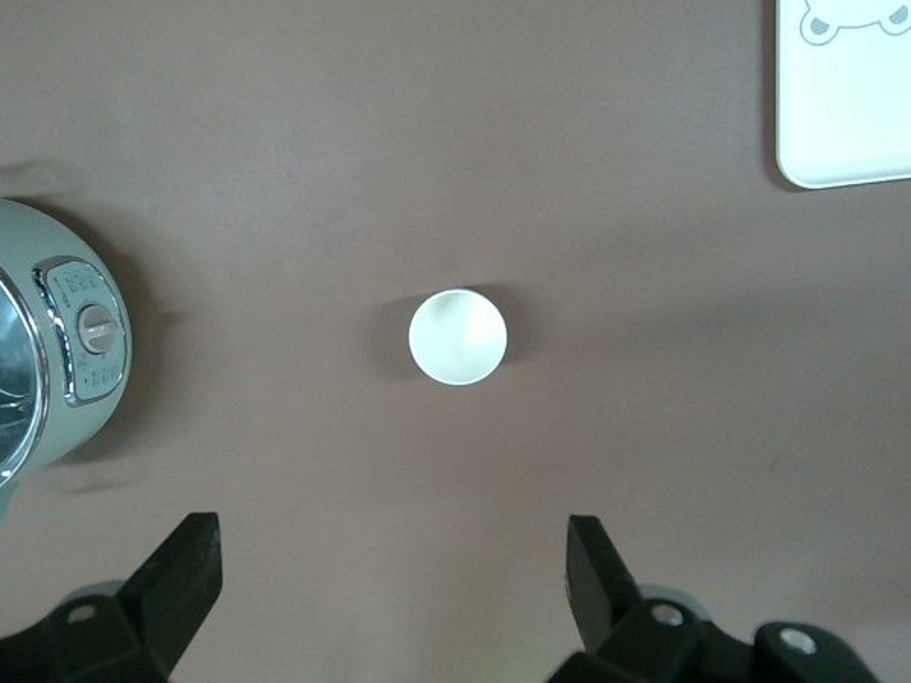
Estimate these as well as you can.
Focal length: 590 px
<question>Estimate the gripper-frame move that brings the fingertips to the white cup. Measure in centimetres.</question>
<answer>right 3.3 cm, up 2.8 cm, forward 34.2 cm</answer>
